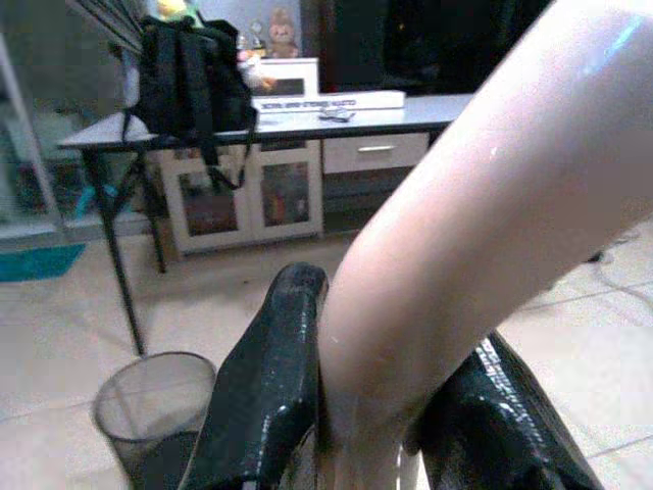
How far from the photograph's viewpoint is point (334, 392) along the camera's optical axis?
6.3 cm

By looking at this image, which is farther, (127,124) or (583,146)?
(127,124)

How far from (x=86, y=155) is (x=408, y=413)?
1.143 metres

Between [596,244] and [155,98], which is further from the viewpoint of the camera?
[155,98]

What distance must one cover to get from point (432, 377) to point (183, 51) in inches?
39.45

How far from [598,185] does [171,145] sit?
1080 millimetres

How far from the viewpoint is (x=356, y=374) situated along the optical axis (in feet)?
0.199

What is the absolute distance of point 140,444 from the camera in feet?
2.481

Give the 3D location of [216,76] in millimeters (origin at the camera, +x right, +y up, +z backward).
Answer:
(-258, 390, -973)

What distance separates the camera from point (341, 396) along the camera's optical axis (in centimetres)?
6.3

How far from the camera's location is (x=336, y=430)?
66 millimetres

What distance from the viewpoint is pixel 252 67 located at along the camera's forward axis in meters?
1.034

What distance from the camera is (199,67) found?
915mm

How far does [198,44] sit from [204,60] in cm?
3.7

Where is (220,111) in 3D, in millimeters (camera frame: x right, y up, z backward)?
(-261, 321, -1021)

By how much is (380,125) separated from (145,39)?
0.588m

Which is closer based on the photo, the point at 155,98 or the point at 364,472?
the point at 364,472

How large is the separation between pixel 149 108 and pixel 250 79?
0.259 metres

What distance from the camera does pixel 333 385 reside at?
6.3 cm

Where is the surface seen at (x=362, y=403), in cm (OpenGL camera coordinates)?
(0.5, -2.4, -6.2)

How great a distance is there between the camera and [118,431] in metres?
0.855
